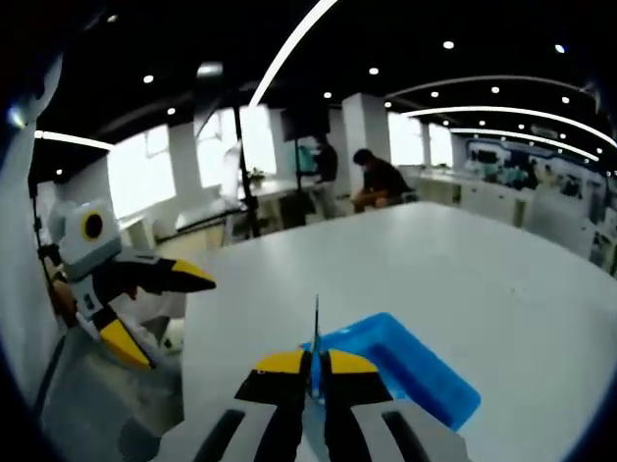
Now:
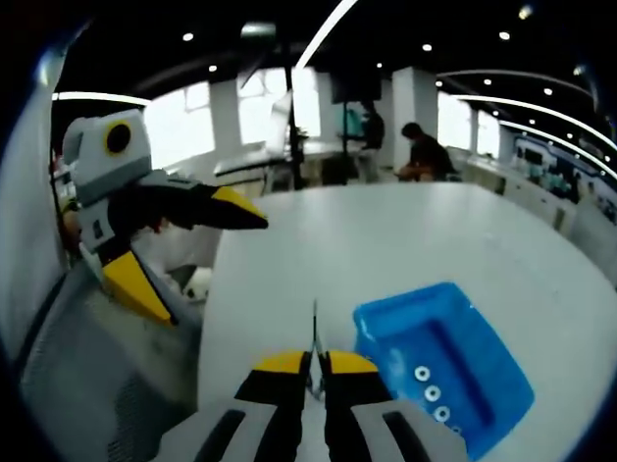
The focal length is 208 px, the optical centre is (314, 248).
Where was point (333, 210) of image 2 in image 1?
[286, 255]
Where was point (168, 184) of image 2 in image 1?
[137, 260]
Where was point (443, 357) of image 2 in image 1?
[391, 376]
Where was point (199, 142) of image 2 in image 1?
[161, 189]
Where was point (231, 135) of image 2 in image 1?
[191, 180]
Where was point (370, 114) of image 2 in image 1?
[322, 146]
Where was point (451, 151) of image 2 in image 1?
[404, 170]
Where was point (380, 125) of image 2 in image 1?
[333, 156]
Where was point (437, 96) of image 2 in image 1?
[386, 117]
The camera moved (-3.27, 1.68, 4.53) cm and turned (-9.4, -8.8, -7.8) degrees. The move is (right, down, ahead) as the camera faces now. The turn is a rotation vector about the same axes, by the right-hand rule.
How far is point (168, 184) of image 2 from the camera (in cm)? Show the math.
Same point in image 1: (137, 260)
Lens distortion: too large to triangulate
Depth by eye: about 13.4 cm
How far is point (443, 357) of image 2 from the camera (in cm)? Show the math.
Same point in image 1: (391, 376)
Lens distortion: too large to triangulate
Depth by eye: about 16.7 cm
